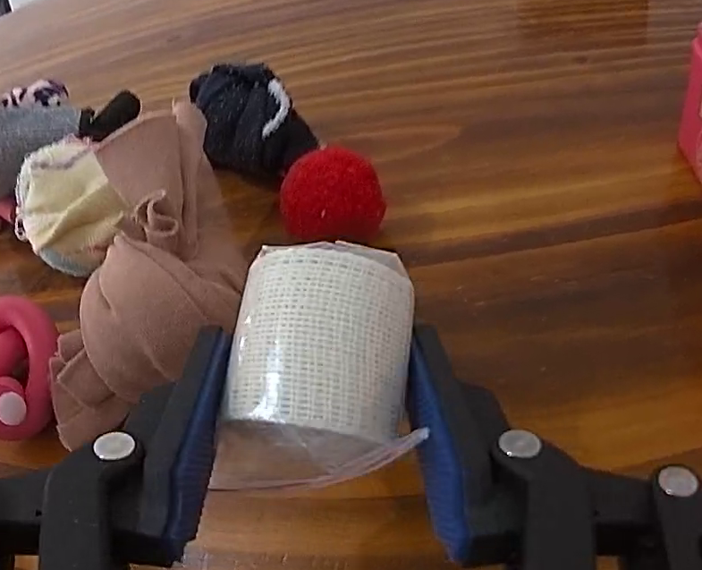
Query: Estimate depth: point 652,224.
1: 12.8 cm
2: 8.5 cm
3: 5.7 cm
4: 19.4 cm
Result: 4
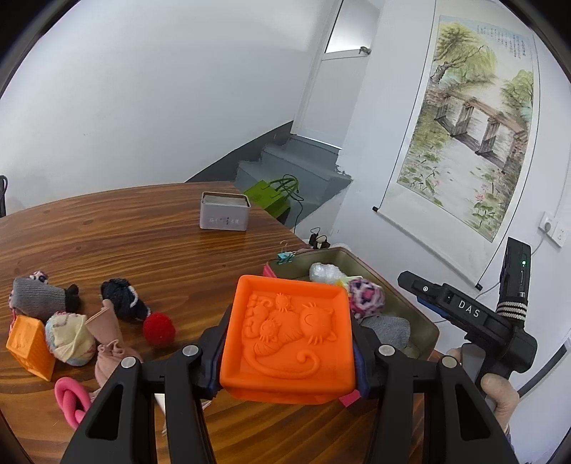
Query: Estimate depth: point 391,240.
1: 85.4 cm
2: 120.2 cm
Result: 2
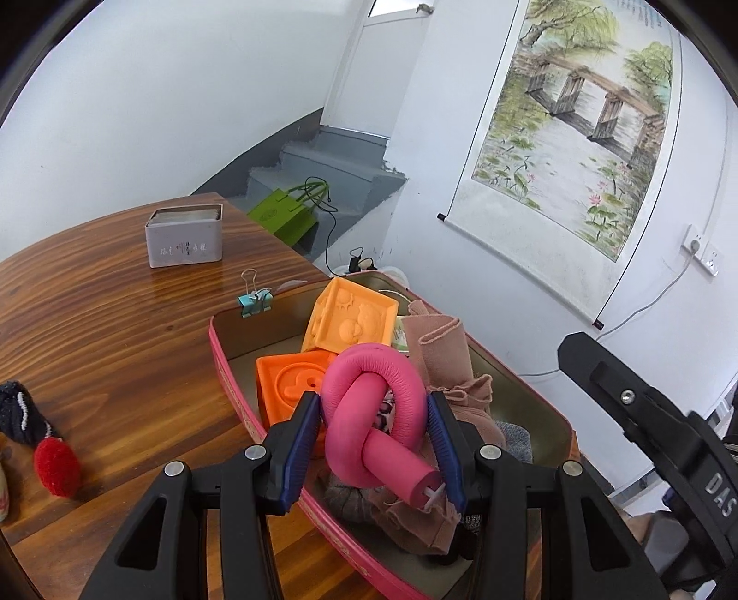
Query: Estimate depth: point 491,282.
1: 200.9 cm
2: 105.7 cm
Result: 2
